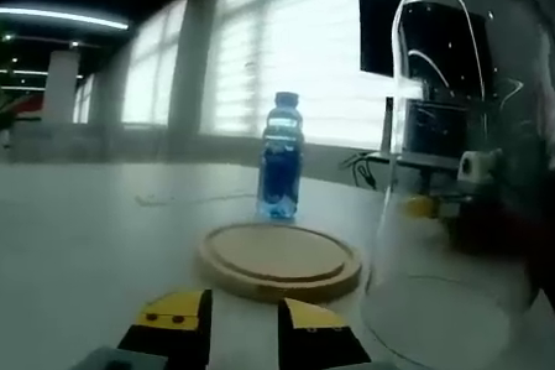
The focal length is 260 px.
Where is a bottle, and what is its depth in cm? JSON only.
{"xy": [281, 156], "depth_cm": 42.1}
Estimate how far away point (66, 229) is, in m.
0.28
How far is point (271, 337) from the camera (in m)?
0.15
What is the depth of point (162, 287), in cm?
19.7
